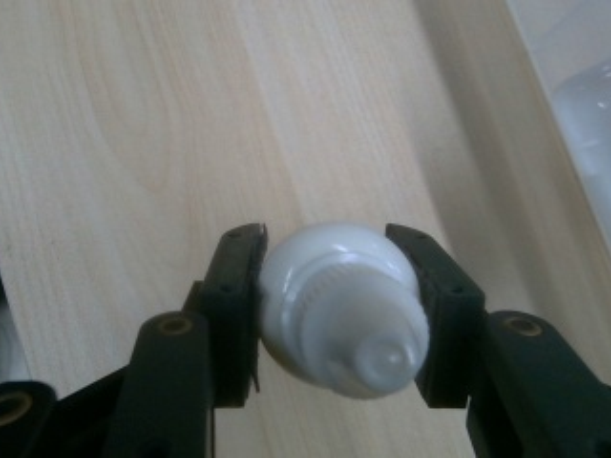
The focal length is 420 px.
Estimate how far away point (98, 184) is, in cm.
15.3
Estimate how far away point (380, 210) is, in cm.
15.5
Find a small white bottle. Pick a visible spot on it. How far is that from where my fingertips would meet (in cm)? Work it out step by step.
Where the fingertips would meet: at (316, 253), depth ≈ 11.2 cm
Small white bottle: at (342, 315), depth ≈ 6.8 cm
Ahead = object depth − fingertip depth = 6.8 − 11.2 = -4.4 cm
Right of the fingertips ≈ 0.1 cm
Down from the fingertips ≈ 0.8 cm
Total distance = √(ahead² + right² + down²) = √((-4.4)² + 0.1² + 0.8²) = 4.5 cm
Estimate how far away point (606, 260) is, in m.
0.154
